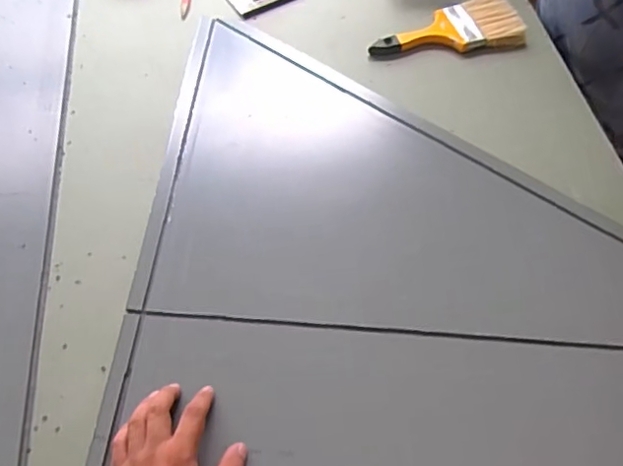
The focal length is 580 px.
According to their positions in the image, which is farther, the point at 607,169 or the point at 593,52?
the point at 593,52

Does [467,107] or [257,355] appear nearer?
[257,355]

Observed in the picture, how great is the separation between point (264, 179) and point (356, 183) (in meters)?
0.121

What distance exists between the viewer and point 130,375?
63.0 cm

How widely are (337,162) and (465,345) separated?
0.281 m

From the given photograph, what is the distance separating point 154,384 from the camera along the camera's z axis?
2.051 feet

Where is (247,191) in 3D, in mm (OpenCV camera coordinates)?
(-84, -55, 753)

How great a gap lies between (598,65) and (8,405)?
3.038ft

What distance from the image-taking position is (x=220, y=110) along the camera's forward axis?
0.814m

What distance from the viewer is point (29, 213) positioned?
718 millimetres

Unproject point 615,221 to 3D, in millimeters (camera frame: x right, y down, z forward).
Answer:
(377, -16, 728)

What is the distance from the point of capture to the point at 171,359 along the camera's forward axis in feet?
2.098

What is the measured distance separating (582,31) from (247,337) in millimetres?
679

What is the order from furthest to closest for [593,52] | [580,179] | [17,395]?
[593,52] > [580,179] > [17,395]

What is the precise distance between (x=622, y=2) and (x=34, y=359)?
2.944ft

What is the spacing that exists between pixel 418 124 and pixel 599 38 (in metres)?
0.320

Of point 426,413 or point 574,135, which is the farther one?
point 574,135

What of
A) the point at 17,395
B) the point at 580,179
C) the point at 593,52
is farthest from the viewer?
the point at 593,52

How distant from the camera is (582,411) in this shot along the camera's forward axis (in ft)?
2.161

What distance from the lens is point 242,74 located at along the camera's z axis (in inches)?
33.47

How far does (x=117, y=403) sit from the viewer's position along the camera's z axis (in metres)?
0.615

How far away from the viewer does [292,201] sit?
749 millimetres

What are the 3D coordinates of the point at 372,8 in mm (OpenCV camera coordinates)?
(99, -368, 928)
